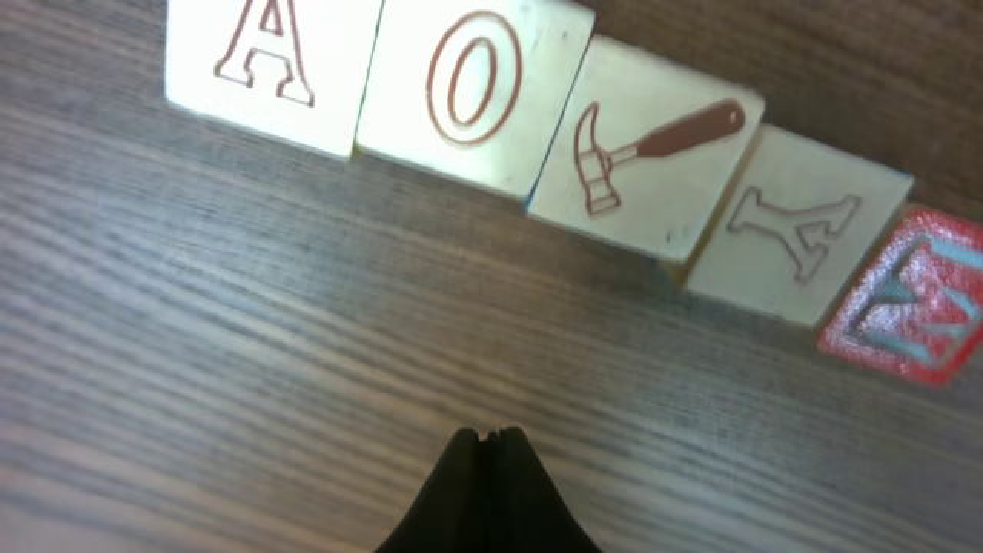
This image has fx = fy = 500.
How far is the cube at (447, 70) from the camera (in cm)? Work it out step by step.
Physical size: about 3.0 cm
Opposite edges: (376, 48), (562, 107)
Size in pixels = sqrt((562 - 376)^2 + (107 - 48)^2) = 195 px
Distance = focal length * physical size / size in pixels = 500 * 3.0 / 195 = 7.7 cm
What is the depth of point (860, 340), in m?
0.096
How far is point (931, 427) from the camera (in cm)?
14.2
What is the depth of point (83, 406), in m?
0.143
